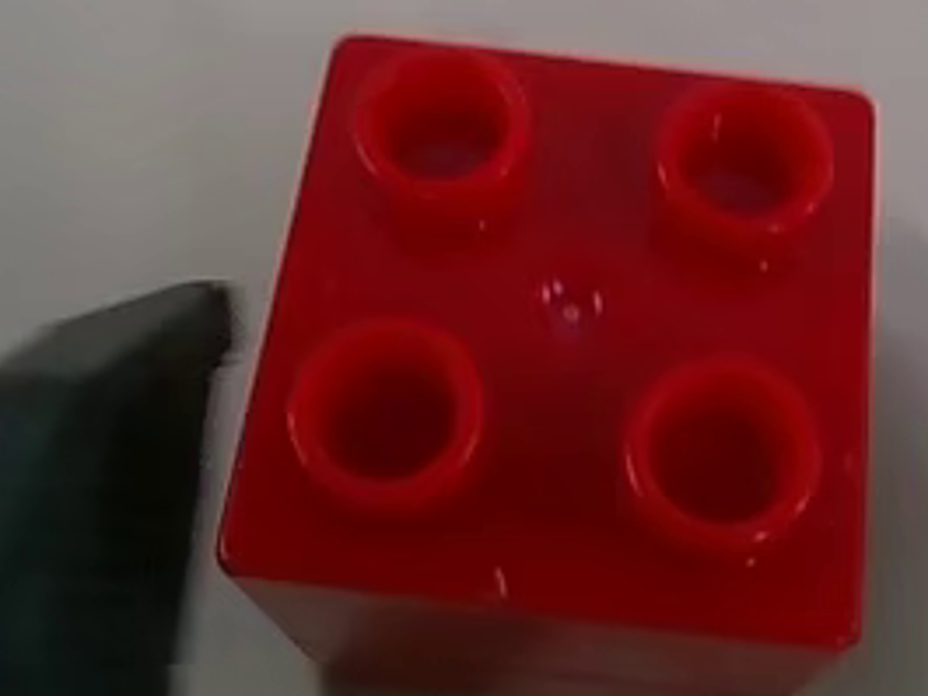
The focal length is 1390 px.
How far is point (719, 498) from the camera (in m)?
0.081
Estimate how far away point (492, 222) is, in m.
0.084
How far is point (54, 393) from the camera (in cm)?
7.6
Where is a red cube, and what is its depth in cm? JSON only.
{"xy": [565, 375], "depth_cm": 8.0}
